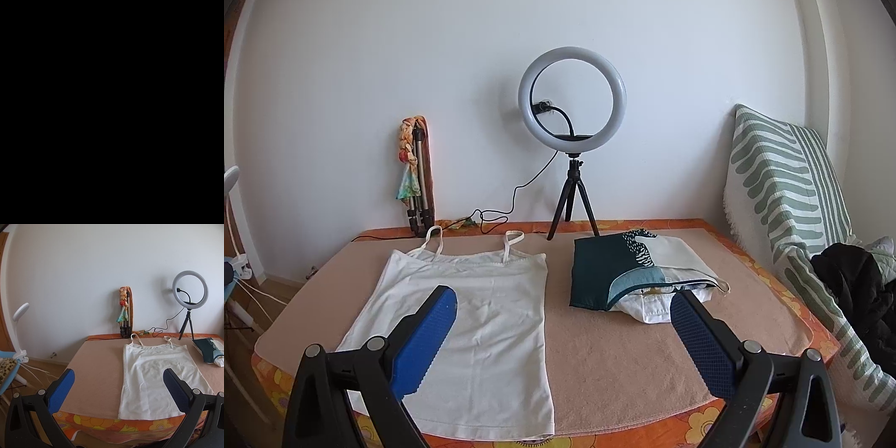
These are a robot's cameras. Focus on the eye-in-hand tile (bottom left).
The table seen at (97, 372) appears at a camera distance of 44.7 cm.
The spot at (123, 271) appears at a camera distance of 59.9 cm.
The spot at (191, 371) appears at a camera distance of 34.9 cm.
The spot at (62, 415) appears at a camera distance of 25.2 cm.
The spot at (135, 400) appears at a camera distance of 29.4 cm.
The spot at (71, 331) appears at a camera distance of 84.6 cm.
